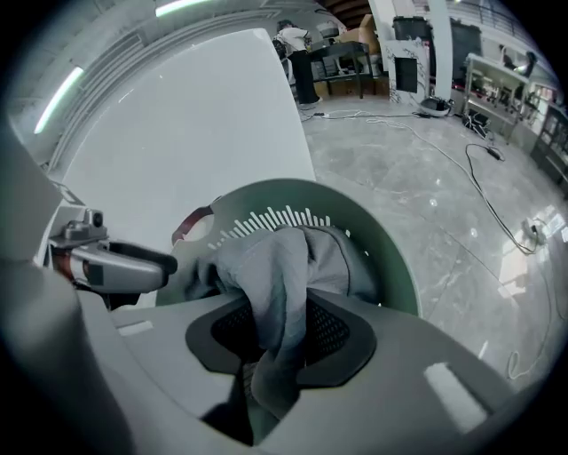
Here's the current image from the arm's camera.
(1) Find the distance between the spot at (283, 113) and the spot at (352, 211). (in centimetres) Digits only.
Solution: 26.7
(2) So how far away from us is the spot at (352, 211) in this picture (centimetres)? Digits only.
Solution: 15.0
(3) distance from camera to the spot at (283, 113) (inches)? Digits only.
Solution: 9.9
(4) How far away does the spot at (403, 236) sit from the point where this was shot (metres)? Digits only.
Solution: 0.350
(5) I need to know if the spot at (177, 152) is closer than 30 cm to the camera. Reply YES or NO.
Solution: YES
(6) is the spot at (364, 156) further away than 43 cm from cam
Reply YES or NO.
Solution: YES
